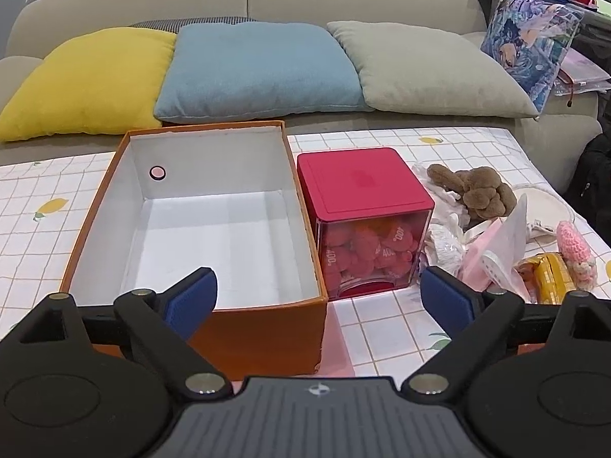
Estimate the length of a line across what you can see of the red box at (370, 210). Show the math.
Actual size ≈ 16.4 cm
Opposite edges: (356, 149), (390, 289)
Size in the image = √((390 - 356)² + (289 - 149)²) = 144 px
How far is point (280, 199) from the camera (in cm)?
53.7
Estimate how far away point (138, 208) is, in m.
0.49
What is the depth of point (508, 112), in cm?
80.7
